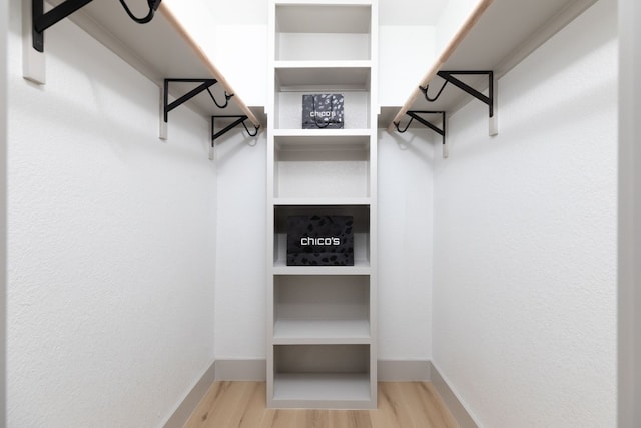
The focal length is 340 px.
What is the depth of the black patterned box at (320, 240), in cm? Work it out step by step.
Edge pixels: (286, 240), (353, 240)
True span ~ 33.6 cm
Apparent span = 353 - 286 = 67 px
Distance from the camera = focal length * true span / apparent span = 340 * 33.6 / 67 = 170.5 cm
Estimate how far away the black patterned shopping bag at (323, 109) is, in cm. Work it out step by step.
Edge pixels: (302, 111), (343, 111)
True span ~ 21.0 cm
Apparent span = 343 - 302 = 41 px
Distance from the camera = focal length * true span / apparent span = 340 * 21.0 / 41 = 174.1 cm
